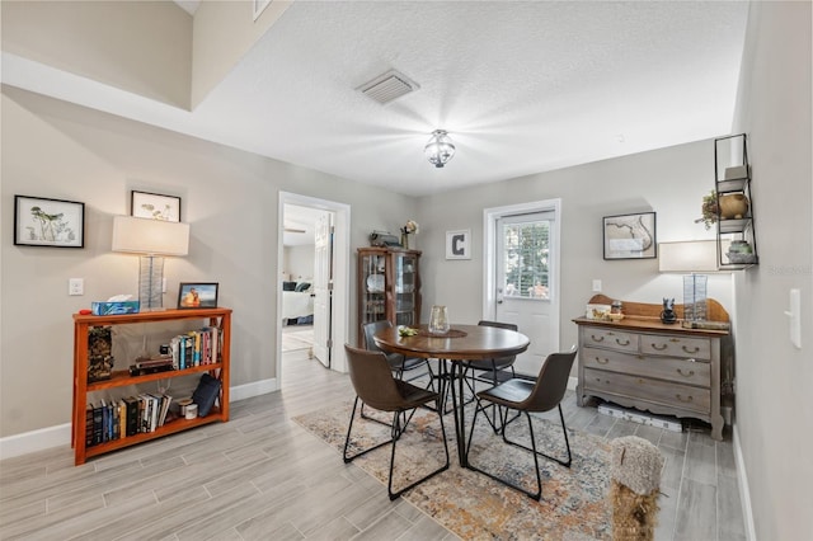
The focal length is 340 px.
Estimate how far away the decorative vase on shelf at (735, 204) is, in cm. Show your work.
Opposite edges: (718, 206), (748, 206)
True span ≈ 14.3 cm
Span in the image = 748 - 718 = 30 px
Depth = focal length · true span / span in the image = 340 · 14.3 / 30 = 162.1 cm
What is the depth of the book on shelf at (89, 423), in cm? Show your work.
Opposite edges: (89, 404), (89, 447)
True span ≈ 29.5 cm
Span in the image = 447 - 404 = 43 px
Depth = focal length · true span / span in the image = 340 · 29.5 / 43 = 233.3 cm
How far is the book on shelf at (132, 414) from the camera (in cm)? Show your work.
Opposite edges: (131, 396), (132, 435)
True span ≈ 28.9 cm
Span in the image = √((132 - 131)² + (435 - 396)²) = 39 px
Depth = focal length · true span / span in the image = 340 · 28.9 / 39 = 251.9 cm
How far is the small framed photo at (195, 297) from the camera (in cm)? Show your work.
Opposite edges: (178, 295), (218, 295)
True span ≈ 36.2 cm
Span in the image = 218 - 178 = 40 px
Depth = focal length · true span / span in the image = 340 · 36.2 / 40 = 307.7 cm
